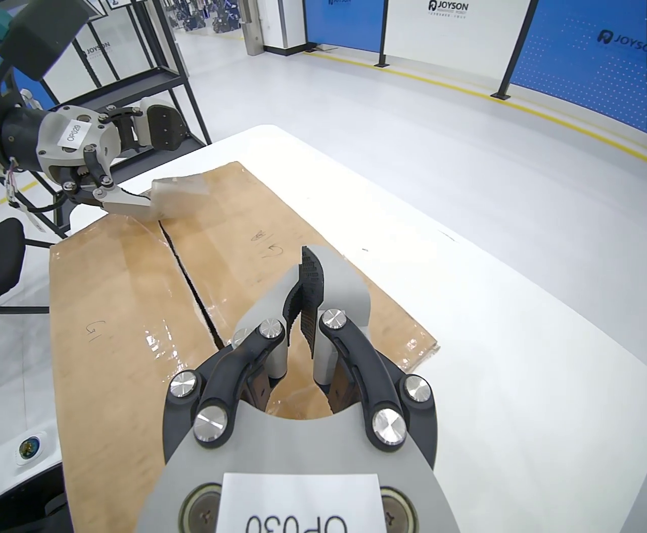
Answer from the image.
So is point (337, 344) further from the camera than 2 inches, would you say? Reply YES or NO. YES
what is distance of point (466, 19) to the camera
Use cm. 187.8 centimeters
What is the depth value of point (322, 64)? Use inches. 116.7 inches
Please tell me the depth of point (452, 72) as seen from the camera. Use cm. 231.6 centimeters
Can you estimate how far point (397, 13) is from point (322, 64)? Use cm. 102.9 centimeters
